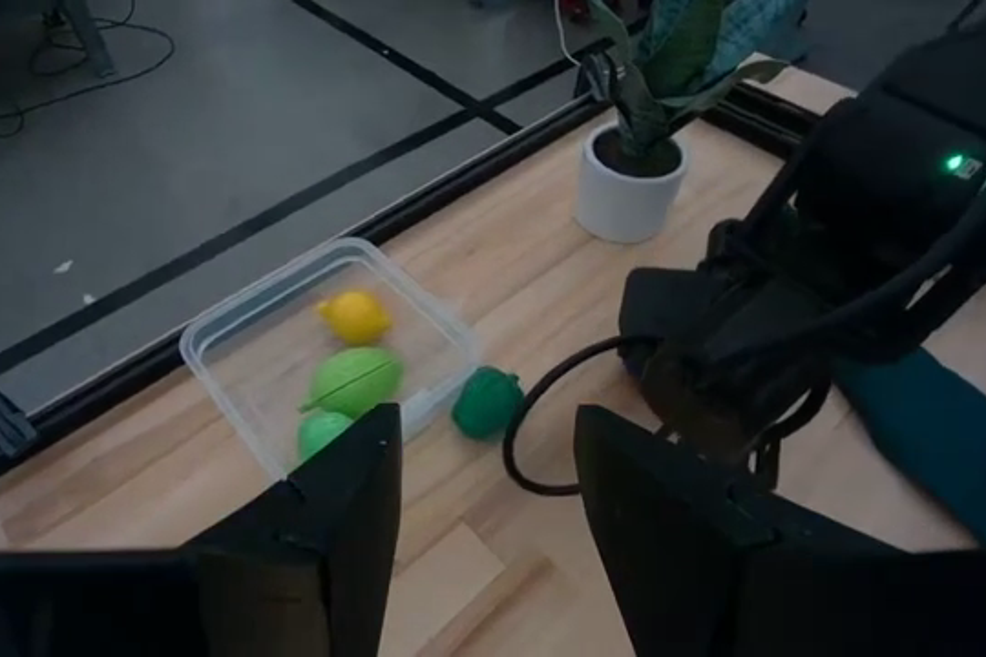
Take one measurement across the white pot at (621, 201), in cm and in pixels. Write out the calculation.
True size ≈ 8.9 cm
Edge pixels: (579, 172), (672, 201)
Apparent size = sqrt((672 - 579)^2 + (201 - 172)^2) = 97 px
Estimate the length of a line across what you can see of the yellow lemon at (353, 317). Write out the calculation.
True size ≈ 4.3 cm
Edge pixels: (335, 331), (377, 300)
Apparent size = sqrt((377 - 335)^2 + (331 - 300)^2) = 52 px
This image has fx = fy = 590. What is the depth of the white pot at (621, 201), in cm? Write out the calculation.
Depth = focal length * true size / apparent size = 590 * 8.9 / 97 = 54.1 cm
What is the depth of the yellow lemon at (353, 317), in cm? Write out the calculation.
Depth = focal length * true size / apparent size = 590 * 4.3 / 52 = 48.8 cm
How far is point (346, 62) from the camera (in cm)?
250.6
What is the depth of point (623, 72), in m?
0.471
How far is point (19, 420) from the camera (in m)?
0.437
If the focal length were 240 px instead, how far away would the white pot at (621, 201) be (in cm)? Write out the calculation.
Depth = focal length * true size / apparent size = 240 * 8.9 / 97 = 22.0 cm
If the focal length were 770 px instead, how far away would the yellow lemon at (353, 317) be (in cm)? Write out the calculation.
Depth = focal length * true size / apparent size = 770 * 4.3 / 52 = 63.7 cm
